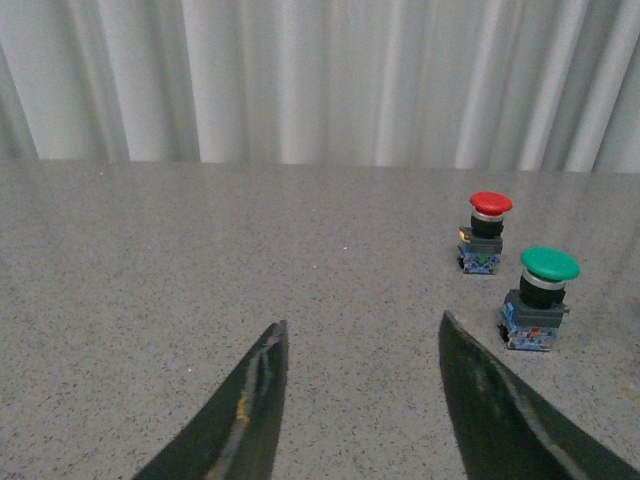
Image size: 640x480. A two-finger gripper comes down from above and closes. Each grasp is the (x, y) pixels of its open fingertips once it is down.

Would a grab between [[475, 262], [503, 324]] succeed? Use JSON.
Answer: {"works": false, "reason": "misses"}

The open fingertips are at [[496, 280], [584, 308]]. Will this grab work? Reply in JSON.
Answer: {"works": true}

